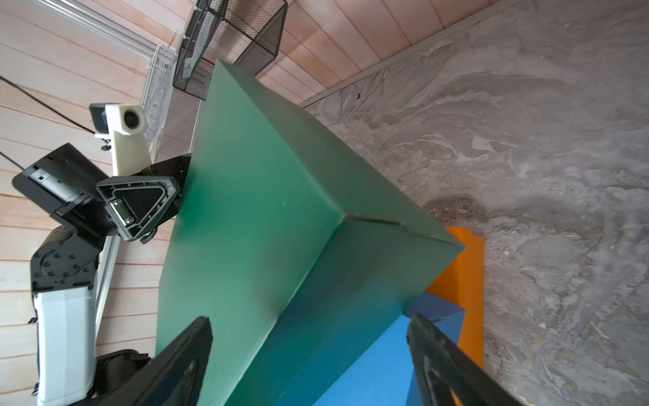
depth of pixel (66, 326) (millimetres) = 312
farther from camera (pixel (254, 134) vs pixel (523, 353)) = pixel (523, 353)
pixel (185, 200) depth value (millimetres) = 270
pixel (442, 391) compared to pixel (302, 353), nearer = pixel (442, 391)
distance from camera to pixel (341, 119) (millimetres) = 652
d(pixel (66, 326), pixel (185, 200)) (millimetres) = 250
